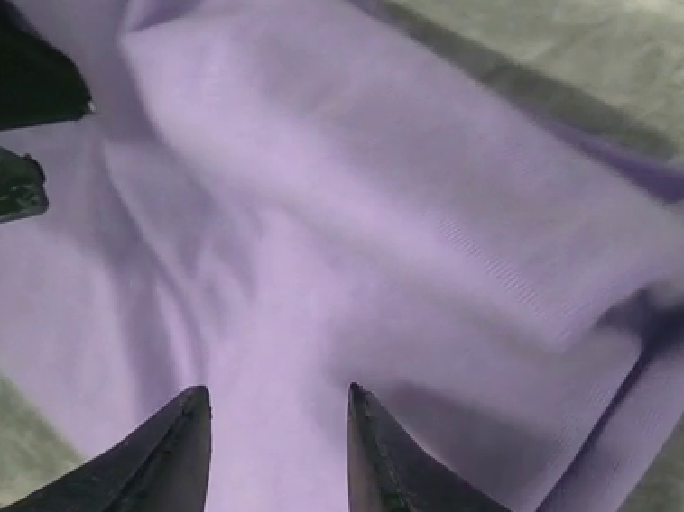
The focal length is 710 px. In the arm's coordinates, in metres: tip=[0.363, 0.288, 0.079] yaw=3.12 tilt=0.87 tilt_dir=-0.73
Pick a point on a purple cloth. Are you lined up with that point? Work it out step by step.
Purple cloth: pixel (296, 211)
Going straight down, the gripper lands at: (382, 351)
Error right in the image ≈ -0.010 m
Error up in the image ≈ 0.037 m
Image right, in the arm's axes = (cos(yaw), sin(yaw)) = (cos(3.12), sin(3.12)) = (-1.000, 0.022)
Image up, in the arm's axes = (-sin(yaw), cos(yaw)) = (-0.022, -1.000)
Move = error right · image right + error up · image up = -0.010 · (-1.000, 0.022) + 0.037 · (-0.022, -1.000) = (0.009, -0.037) m
Target = tip + move = (0.363, 0.288) + (0.009, -0.037) = (0.372, 0.251) m
Length of the move = √(0.009² + (-0.037)²) = 0.038 m
Lined up (within 0.02 m)? 0.038 ≥ 0.02, so no
